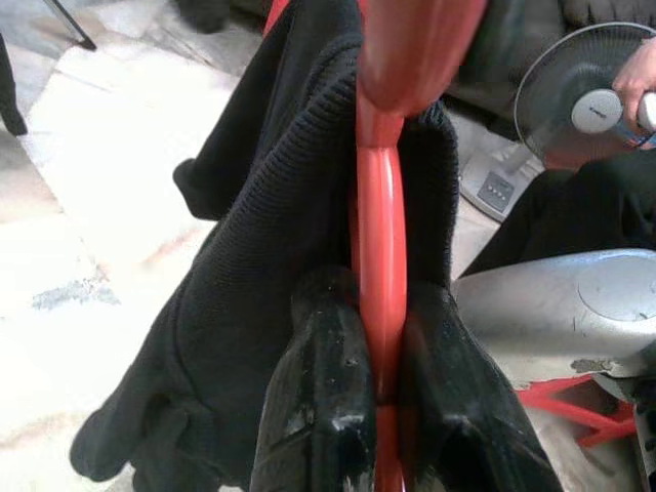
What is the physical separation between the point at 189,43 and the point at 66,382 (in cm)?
99.5

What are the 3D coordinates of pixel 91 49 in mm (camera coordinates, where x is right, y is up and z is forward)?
(-633, 523, 1087)

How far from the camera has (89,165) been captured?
0.91 meters

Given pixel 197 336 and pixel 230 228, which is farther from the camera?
pixel 197 336

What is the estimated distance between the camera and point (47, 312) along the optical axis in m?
0.73

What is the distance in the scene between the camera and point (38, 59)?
1011 millimetres

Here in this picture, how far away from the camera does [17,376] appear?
67.0 centimetres

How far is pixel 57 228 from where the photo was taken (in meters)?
0.82

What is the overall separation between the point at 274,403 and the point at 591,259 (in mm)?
306

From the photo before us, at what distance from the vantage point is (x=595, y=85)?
969mm

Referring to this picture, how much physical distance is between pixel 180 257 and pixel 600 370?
30.73 inches

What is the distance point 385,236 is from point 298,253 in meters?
0.04

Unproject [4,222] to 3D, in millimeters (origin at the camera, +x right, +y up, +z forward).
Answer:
(-626, 48, 790)

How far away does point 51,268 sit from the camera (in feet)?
2.54

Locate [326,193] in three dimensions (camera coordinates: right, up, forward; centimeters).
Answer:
(-0.1, 1.1, 8.7)

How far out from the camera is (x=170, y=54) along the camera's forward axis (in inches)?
46.36

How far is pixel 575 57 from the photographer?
981 millimetres

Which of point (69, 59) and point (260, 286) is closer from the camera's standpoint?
point (260, 286)

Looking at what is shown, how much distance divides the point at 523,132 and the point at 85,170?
3.615ft

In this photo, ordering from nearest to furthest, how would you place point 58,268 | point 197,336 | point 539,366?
point 197,336 < point 539,366 < point 58,268

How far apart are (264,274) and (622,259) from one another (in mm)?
282

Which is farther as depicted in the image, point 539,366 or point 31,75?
point 31,75

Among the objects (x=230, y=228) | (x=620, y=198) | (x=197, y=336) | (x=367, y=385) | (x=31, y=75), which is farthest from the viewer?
(x=31, y=75)
